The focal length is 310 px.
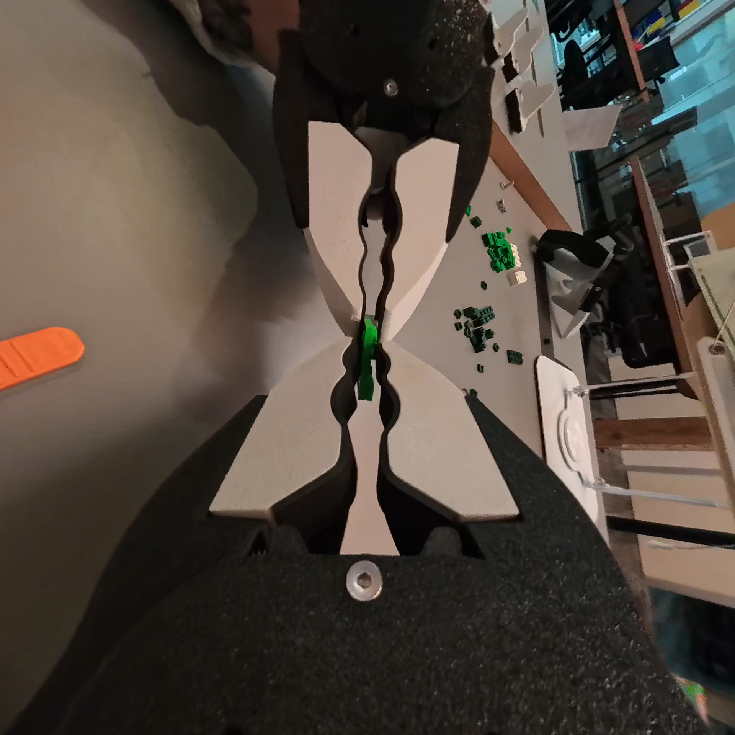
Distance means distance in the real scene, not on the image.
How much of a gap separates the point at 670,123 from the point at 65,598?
4187 millimetres

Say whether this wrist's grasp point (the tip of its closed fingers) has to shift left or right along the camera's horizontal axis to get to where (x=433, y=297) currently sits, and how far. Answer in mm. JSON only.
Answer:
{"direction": "right", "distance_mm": 64}

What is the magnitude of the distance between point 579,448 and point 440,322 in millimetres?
321

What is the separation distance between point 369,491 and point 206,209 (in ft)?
0.653

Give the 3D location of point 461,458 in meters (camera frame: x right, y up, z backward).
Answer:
(0.023, -0.022, -0.075)

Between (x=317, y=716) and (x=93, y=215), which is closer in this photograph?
(x=317, y=716)

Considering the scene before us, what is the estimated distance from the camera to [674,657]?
2707 millimetres

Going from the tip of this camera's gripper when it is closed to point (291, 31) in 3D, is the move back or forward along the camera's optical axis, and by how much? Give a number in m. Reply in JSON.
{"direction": "back", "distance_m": 0.024}

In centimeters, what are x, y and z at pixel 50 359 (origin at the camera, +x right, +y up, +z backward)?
(-12.1, 0.3, -11.8)

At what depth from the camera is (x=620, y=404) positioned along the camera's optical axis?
3.217 metres

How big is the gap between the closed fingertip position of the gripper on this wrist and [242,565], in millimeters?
104

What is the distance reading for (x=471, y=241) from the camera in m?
0.374

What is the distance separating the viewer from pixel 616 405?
324.9cm

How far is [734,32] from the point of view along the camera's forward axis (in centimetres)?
335.2

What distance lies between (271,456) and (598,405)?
11.769ft

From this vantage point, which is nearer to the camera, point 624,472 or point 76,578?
point 76,578

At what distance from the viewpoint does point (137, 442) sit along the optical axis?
0.441ft

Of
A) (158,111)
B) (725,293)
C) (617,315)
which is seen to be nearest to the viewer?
(158,111)

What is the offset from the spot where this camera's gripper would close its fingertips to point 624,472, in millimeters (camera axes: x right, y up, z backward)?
(2522, -1043, -2878)

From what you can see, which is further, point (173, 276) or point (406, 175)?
point (173, 276)

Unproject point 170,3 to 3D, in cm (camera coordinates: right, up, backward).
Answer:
(-11.6, 21.5, -18.2)

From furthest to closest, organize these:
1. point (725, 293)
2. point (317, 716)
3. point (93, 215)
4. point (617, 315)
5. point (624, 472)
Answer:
point (624, 472)
point (617, 315)
point (725, 293)
point (93, 215)
point (317, 716)

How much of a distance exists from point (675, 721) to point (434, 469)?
0.046 metres

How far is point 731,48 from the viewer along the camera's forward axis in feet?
10.979

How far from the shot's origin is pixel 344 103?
0.127 meters

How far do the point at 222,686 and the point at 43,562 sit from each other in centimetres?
12.5

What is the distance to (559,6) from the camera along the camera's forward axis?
272.5 centimetres
